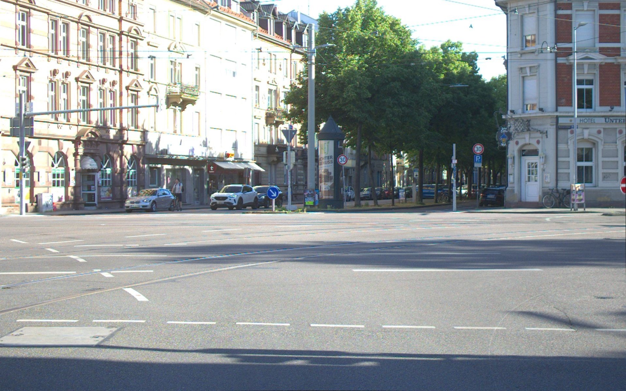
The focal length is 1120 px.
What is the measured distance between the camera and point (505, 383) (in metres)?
8.22

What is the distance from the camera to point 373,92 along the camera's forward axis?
2632 inches

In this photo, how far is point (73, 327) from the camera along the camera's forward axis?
1050 cm

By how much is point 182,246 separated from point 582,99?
129 feet

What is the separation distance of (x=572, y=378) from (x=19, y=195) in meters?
54.8

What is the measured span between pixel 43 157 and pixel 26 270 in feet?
155

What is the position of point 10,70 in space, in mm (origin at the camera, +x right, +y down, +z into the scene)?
(-15861, -6347, 59087)

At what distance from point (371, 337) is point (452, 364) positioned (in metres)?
1.51

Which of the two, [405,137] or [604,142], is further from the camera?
[405,137]

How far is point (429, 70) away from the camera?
69.6 meters

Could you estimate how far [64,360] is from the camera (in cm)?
860

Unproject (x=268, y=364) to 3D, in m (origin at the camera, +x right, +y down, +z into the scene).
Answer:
(-0.33, 1.35, 8.79)

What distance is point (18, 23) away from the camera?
6008 centimetres

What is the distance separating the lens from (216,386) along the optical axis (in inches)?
307

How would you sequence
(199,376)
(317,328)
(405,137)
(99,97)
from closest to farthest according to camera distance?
(199,376) < (317,328) < (99,97) < (405,137)

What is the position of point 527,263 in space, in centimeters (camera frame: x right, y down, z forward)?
(358, 119, 1850)

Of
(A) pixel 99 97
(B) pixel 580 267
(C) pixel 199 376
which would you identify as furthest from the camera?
(A) pixel 99 97

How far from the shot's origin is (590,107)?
208 ft

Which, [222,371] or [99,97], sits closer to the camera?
[222,371]

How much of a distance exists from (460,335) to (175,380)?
348 centimetres

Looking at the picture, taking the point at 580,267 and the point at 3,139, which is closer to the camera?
the point at 580,267

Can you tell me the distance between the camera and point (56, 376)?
7.96m

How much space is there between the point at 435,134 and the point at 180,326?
69.7m
